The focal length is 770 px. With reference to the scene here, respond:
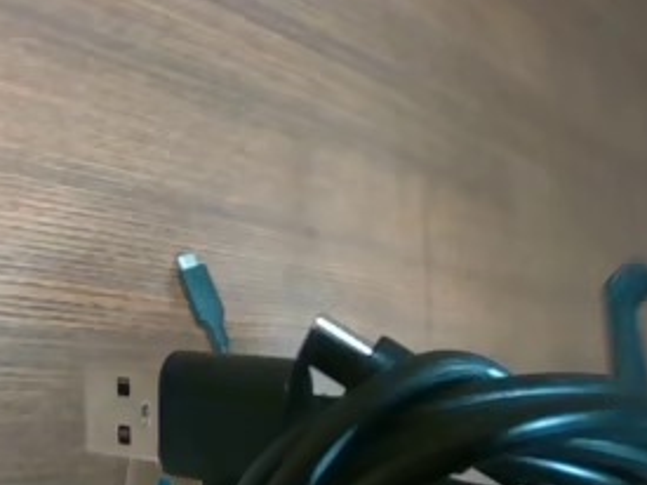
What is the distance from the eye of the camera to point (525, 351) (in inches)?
19.86

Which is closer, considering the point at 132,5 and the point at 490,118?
the point at 132,5

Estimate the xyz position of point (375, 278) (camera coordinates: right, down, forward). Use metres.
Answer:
(0.026, 0.020, 0.405)

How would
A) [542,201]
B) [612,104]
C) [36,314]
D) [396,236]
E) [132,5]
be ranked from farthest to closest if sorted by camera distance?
[612,104]
[542,201]
[396,236]
[132,5]
[36,314]

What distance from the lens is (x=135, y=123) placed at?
30.9 centimetres

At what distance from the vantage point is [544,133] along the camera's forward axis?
1.902 feet

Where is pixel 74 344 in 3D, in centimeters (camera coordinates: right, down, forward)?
(-9.1, 3.7, 26.8)

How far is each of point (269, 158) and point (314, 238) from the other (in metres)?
0.044

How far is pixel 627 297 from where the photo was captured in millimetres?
272

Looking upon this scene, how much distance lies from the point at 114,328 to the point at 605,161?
0.492 metres

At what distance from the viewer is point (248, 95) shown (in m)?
0.360

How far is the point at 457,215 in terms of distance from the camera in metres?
0.474

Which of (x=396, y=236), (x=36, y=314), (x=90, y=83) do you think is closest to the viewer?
(x=36, y=314)

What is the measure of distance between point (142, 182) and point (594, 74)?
48.1 centimetres

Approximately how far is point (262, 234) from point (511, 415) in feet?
0.875

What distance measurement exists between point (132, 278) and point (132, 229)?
2.0 cm

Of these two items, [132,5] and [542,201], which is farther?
[542,201]

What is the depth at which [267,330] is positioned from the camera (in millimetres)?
340

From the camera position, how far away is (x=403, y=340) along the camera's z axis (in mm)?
412

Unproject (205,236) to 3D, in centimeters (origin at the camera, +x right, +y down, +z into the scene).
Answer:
(-5.1, -0.2, 32.5)

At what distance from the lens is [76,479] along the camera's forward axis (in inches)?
10.12

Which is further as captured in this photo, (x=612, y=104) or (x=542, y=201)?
(x=612, y=104)

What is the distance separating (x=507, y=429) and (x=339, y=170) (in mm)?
319
